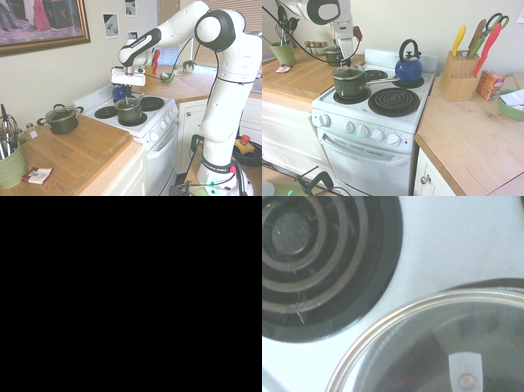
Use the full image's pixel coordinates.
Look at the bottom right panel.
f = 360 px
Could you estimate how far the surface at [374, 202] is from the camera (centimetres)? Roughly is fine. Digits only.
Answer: 29
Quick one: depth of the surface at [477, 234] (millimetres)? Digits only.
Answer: 279
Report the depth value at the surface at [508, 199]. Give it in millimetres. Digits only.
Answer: 276
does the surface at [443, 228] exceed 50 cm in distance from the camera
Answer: no
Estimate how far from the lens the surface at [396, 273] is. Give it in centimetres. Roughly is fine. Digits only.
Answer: 29
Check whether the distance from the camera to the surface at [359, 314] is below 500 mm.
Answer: yes
